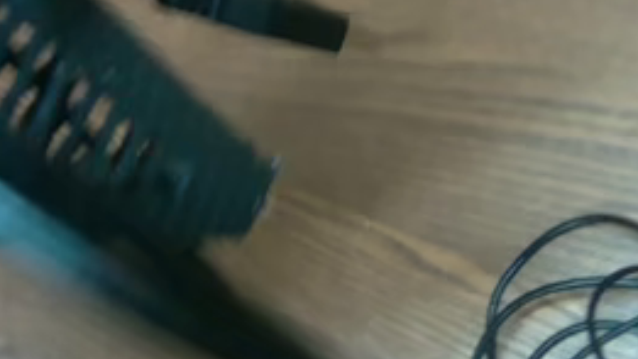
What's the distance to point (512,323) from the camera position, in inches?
That's 17 inches.
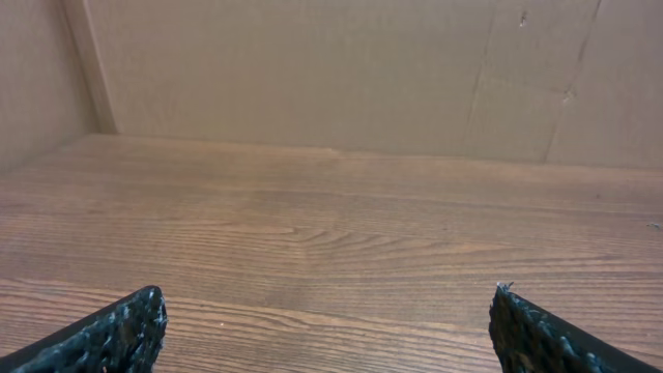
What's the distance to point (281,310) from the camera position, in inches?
That's 12 inches.
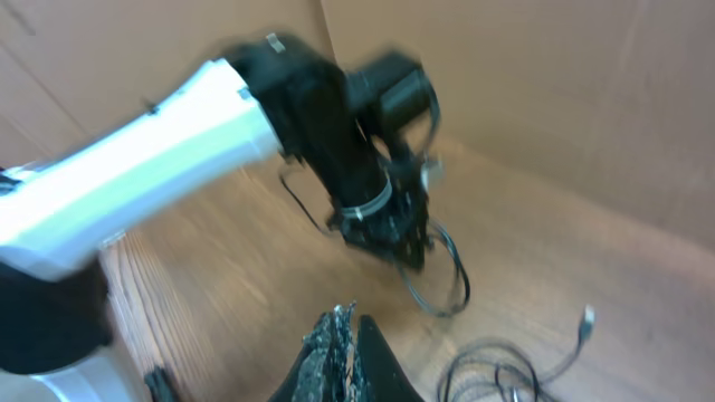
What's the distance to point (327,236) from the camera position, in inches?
That's 29 inches.
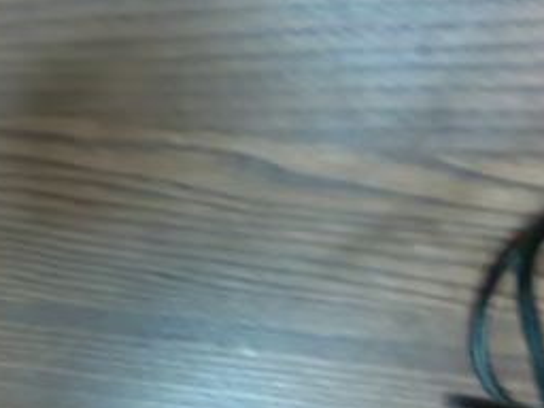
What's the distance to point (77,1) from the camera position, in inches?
That's 9 inches.
